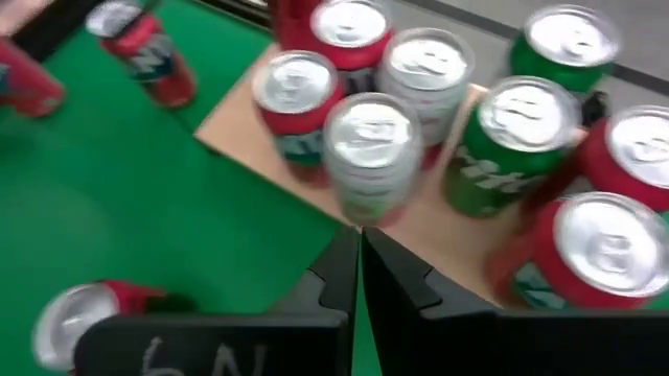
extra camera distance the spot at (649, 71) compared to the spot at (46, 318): 1.10 m
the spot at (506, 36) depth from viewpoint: 1.48 m
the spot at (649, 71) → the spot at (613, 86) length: 0.16 m
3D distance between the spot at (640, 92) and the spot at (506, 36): 0.55 m
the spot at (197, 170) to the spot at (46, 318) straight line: 0.21 m
